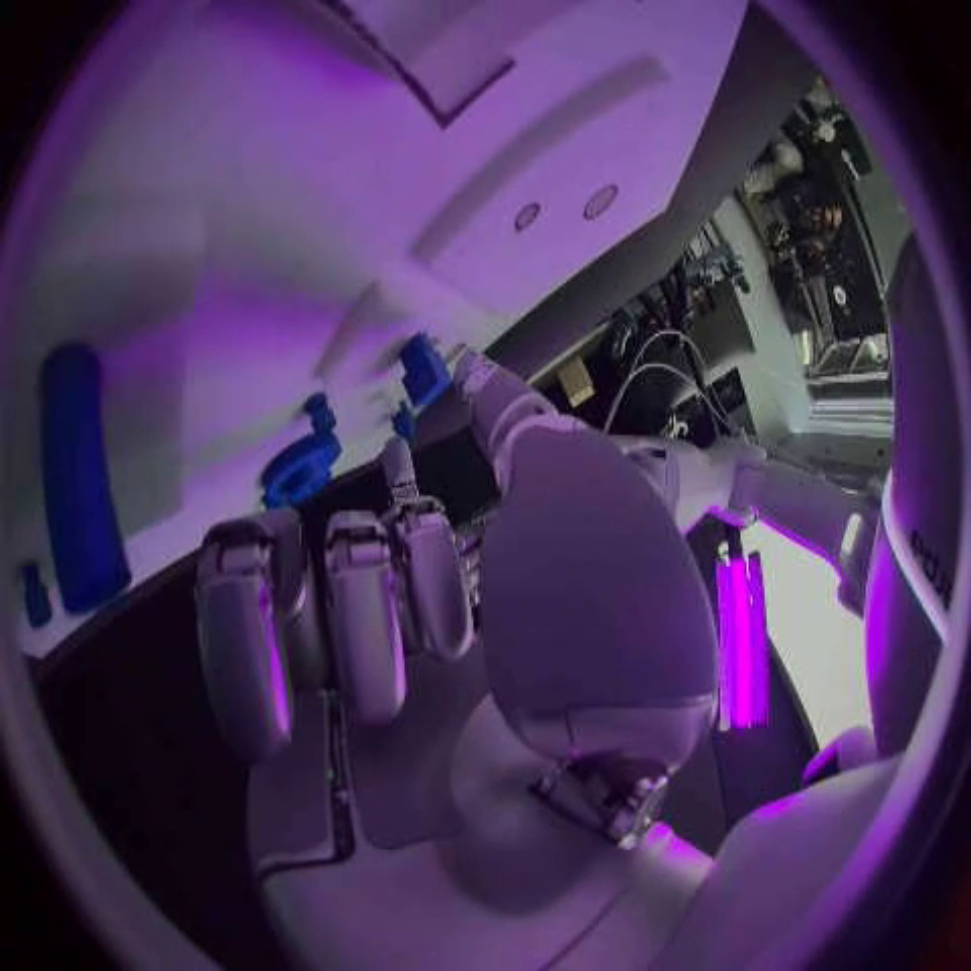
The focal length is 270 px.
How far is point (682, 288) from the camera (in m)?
0.454
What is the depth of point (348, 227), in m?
0.060
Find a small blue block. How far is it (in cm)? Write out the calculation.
Pixel: (425, 375)
Edge pixels: (403, 379), (441, 360)
Size in pixels = sqrt((441 - 403)^2 + (379 - 360)^2) = 42 px
True size: about 2.2 cm
Depth = focal length * true size / size in pixels = 270 * 2.2 / 42 = 14.1 cm
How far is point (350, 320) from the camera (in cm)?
9.7
